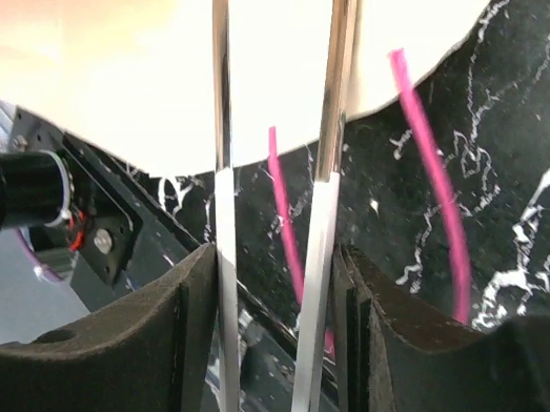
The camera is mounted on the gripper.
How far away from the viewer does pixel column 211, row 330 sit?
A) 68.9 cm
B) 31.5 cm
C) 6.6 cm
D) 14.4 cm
D

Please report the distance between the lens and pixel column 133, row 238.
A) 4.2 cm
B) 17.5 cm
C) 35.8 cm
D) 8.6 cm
C

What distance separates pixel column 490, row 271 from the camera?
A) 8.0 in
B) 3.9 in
A

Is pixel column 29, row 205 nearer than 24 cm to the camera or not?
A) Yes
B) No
B

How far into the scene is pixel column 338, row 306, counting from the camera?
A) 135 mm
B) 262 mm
A

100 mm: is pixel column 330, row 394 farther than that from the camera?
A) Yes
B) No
A

